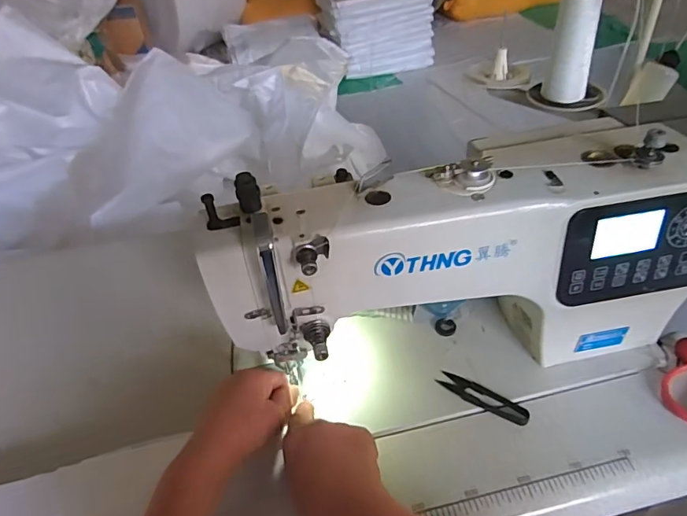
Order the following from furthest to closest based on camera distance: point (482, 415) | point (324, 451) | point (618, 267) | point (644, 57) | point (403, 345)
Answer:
point (644, 57)
point (403, 345)
point (482, 415)
point (618, 267)
point (324, 451)

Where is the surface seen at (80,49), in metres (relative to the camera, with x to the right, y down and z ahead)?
(-1.179, -0.940, 2.229)

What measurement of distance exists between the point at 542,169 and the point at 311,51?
1.402 metres

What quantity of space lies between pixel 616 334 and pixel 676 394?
80mm

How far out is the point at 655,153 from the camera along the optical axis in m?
0.408

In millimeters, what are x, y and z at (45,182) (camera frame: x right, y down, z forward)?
(-943, -243, 1581)

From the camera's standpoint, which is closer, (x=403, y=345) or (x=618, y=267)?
(x=618, y=267)

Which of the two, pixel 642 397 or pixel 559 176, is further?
pixel 642 397

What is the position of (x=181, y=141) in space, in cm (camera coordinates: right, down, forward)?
(-33.7, -24.6, 103.0)

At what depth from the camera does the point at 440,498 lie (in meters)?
0.444

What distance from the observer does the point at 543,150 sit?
454 millimetres

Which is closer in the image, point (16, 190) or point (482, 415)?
point (482, 415)

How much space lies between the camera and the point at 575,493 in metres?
0.442

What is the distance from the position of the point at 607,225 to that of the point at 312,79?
118.8 cm

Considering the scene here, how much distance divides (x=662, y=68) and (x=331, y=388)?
25.66 inches

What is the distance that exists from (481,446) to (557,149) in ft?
0.970

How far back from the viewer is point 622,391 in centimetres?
50.2

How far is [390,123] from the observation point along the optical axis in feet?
8.333

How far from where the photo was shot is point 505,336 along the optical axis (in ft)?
1.896

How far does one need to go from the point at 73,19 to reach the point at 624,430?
2.563m

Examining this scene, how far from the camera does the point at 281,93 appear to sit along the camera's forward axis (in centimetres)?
124.6

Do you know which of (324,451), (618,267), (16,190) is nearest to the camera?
(324,451)

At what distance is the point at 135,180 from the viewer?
0.990 metres
